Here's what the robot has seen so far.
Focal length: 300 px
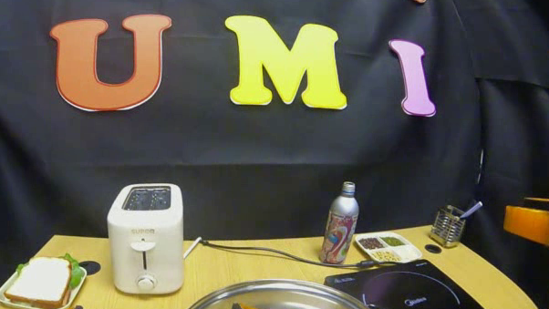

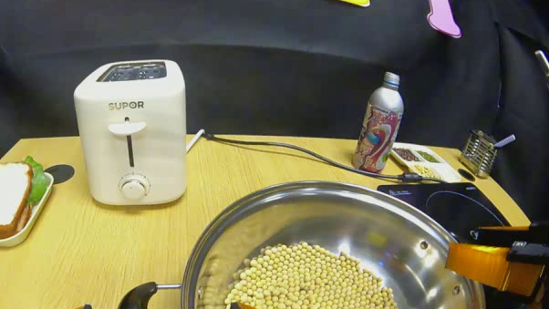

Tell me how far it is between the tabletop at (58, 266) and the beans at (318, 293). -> 24.0 cm
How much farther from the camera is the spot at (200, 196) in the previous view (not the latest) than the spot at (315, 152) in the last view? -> 17.7 cm
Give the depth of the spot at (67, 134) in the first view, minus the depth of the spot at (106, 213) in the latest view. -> 27.8 cm
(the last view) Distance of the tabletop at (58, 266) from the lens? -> 19.0 cm
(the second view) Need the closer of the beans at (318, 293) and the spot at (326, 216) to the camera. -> the beans at (318, 293)
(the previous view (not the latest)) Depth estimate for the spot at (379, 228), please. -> 90.2 cm
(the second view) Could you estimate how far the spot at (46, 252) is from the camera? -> 19.8 cm
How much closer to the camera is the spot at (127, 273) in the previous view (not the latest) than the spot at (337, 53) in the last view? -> 28.3 cm
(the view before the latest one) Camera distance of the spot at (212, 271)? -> 49.2 cm
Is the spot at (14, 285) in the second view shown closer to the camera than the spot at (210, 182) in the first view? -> yes
